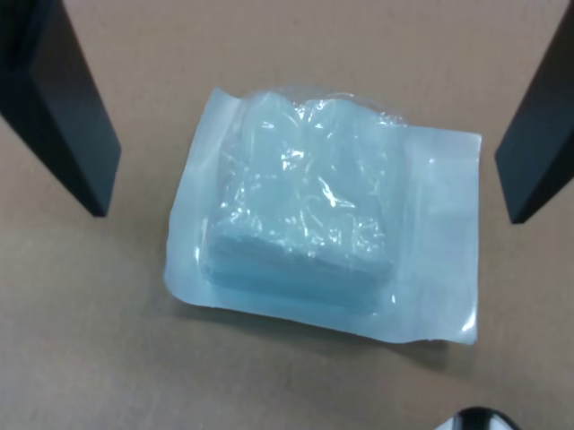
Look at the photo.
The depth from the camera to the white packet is 5.5 inches.
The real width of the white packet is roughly 2.4 inches.
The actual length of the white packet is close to 3.5 inches.
